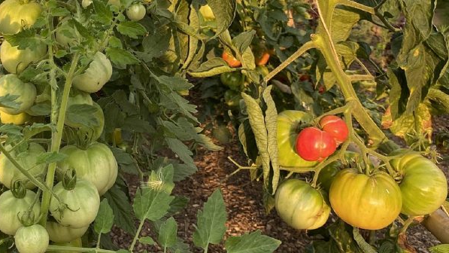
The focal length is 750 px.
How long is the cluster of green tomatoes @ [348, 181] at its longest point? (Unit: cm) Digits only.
21.0
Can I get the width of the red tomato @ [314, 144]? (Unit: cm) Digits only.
5.0
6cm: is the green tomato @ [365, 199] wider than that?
yes
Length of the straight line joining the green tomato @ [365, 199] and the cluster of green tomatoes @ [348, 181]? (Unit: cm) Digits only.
3.1
